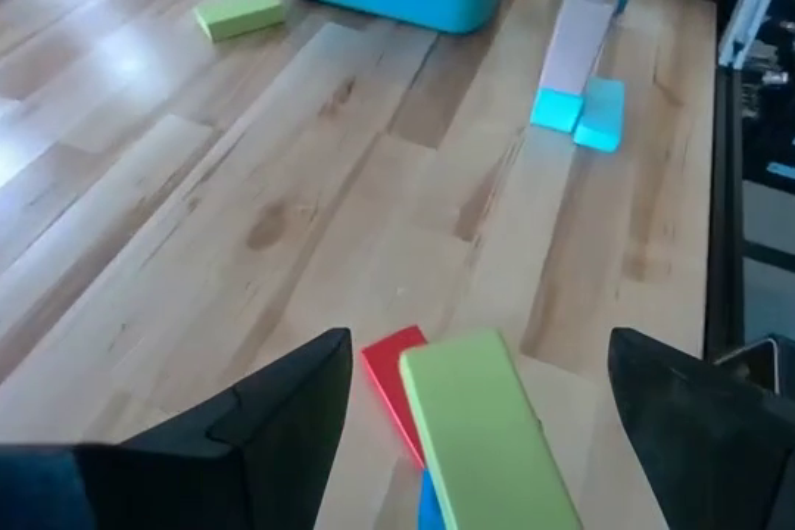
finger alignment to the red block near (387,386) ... 0.035 metres left / 0.069 metres down.
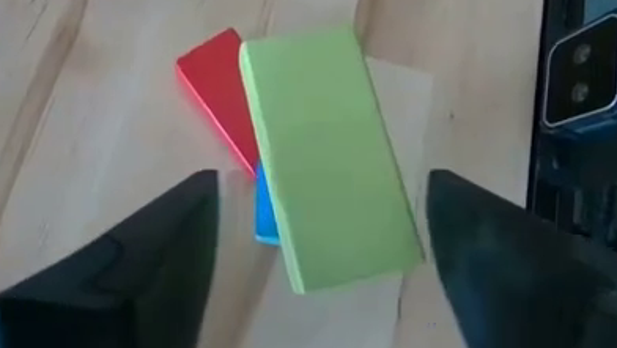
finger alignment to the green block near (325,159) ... 0.000 metres left / 0.004 metres up.
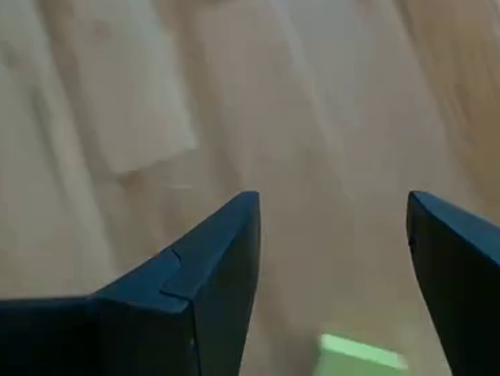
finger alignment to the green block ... 0.011 metres right / 0.065 metres down.
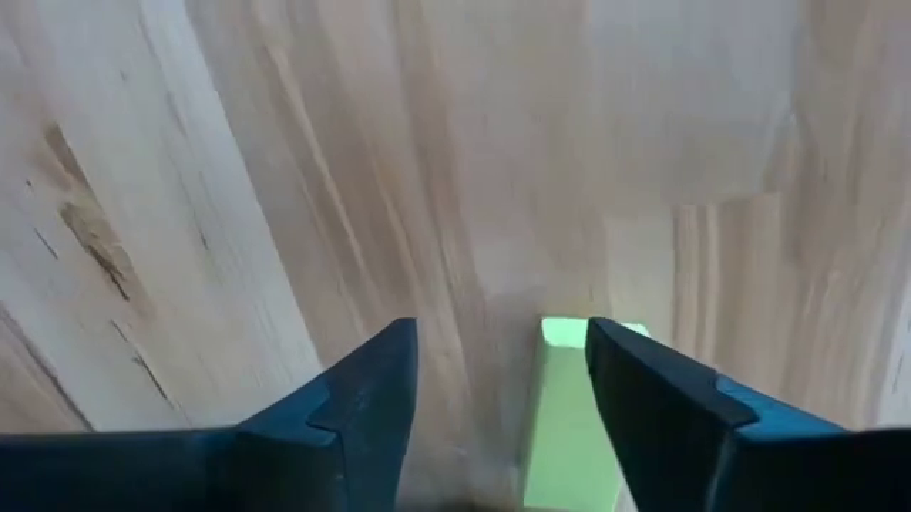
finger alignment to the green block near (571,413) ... 0.020 metres right / 0.032 metres down.
